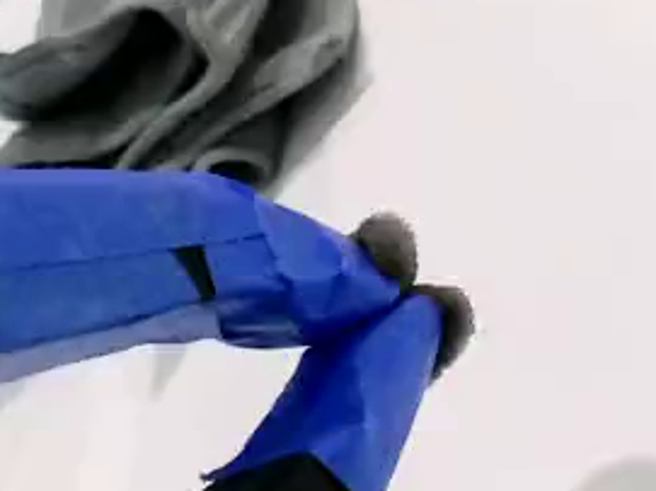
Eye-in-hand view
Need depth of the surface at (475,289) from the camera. It's about 21.4 centimeters away.
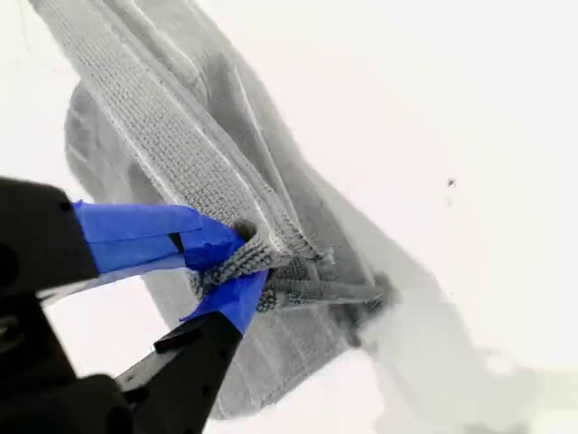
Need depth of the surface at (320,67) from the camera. It's about 18.2 centimeters away.
